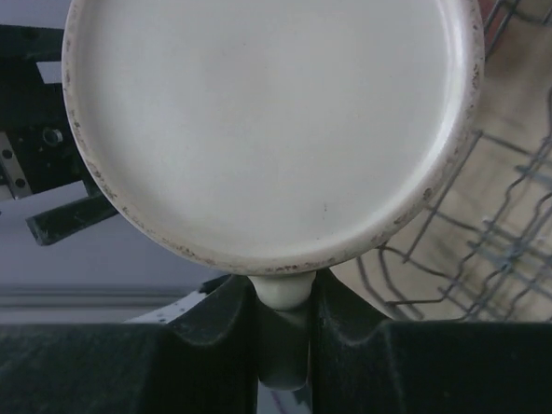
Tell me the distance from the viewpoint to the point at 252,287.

10.2 centimetres

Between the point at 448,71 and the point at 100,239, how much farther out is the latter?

63.5 centimetres

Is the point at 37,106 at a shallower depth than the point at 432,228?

yes

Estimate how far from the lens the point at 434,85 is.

8.2 centimetres

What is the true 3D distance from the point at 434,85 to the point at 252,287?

6.8 centimetres

